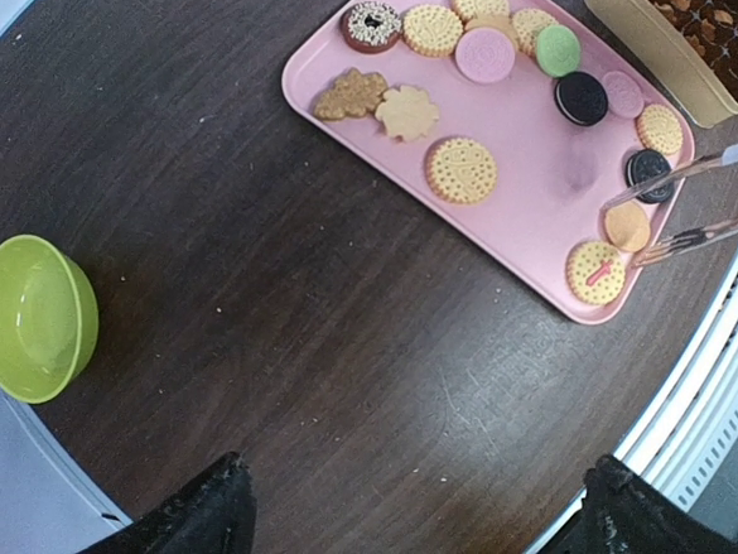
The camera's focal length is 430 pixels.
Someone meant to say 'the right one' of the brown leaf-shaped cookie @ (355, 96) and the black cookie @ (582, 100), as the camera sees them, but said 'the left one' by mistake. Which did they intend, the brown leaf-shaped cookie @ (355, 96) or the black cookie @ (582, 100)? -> the black cookie
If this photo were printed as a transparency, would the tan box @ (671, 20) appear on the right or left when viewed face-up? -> right
